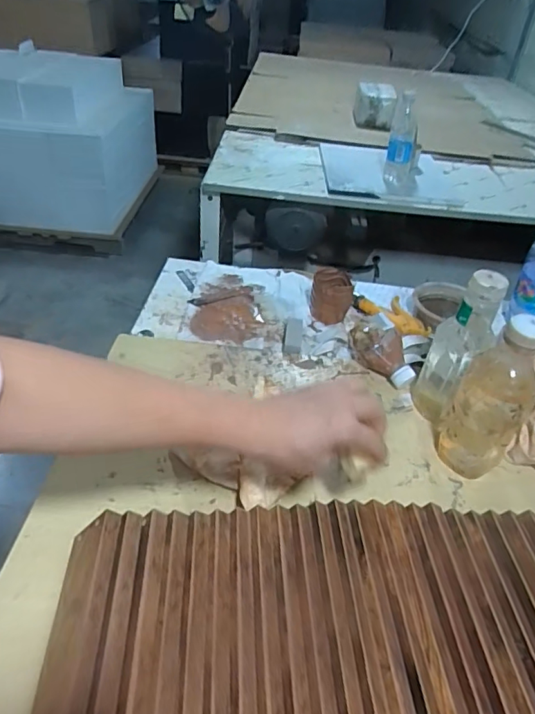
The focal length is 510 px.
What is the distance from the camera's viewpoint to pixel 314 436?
434 mm

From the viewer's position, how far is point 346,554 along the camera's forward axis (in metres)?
0.463

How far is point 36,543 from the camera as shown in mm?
501

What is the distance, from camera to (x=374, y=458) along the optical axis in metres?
0.488

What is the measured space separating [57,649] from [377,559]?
10.90 inches

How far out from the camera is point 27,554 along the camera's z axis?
1.617ft

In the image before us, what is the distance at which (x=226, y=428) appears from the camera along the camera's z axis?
41.5 cm

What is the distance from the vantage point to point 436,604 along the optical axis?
0.431 m

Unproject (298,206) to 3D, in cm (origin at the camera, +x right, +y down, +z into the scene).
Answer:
(8.1, -39.2, 132.9)

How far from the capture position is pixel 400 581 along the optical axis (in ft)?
1.459

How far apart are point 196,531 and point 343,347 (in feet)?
1.352

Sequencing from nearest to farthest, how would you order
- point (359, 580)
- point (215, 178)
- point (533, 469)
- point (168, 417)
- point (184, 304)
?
1. point (168, 417)
2. point (359, 580)
3. point (533, 469)
4. point (184, 304)
5. point (215, 178)

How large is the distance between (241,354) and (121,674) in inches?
17.80

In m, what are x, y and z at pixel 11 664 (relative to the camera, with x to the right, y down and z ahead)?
(-0.216, 0.260, 0.430)

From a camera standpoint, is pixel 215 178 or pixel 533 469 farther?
pixel 215 178

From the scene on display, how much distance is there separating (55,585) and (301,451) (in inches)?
10.49

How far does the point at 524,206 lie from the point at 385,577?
120.0cm

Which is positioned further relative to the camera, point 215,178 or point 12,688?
point 215,178

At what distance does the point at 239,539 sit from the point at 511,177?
1.433 m

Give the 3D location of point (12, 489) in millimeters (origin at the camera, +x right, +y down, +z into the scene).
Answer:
(-843, 439, 1684)

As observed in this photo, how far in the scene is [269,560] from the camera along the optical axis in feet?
1.472

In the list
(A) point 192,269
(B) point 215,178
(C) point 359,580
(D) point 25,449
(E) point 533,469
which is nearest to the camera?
(D) point 25,449

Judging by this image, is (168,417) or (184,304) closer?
(168,417)
